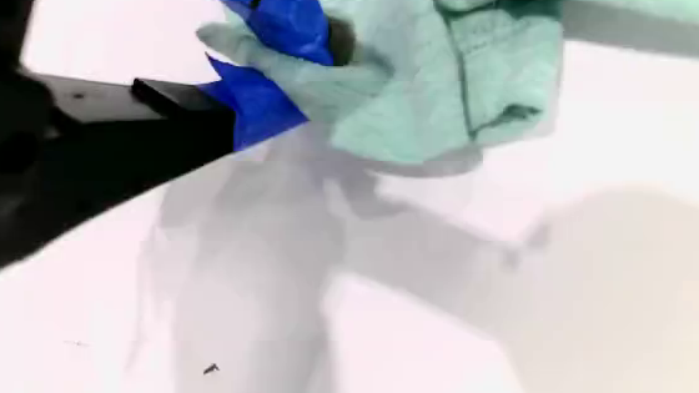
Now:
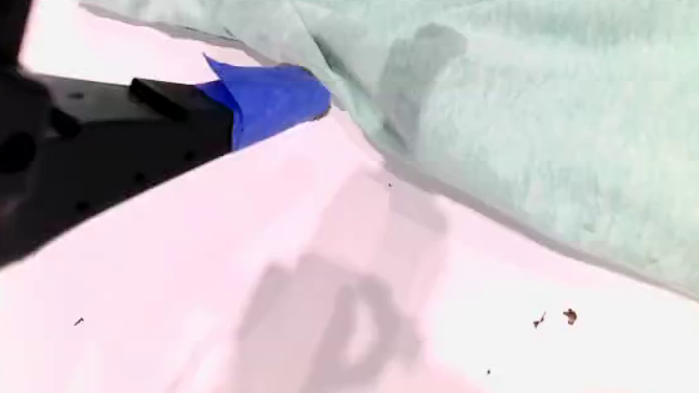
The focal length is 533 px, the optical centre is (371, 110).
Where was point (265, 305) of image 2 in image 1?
out of view
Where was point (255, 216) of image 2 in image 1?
[666, 301]
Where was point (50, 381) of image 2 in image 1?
out of view
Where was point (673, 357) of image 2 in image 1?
out of view
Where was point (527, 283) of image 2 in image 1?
out of view
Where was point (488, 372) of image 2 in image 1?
out of view
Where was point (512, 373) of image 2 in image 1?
out of view
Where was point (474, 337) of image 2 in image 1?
out of view
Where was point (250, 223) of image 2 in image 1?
[652, 316]
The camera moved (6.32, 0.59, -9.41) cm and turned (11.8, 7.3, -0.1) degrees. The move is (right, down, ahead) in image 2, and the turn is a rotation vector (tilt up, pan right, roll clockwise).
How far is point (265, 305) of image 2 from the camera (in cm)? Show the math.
Match in image 1: out of view, so can't triangulate
Estimated depth ≈ 15.1 cm
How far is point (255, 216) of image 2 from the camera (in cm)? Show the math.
Match in image 1: (666, 301)
Lens distortion: too large to triangulate
Estimated depth ≈ 16.1 cm
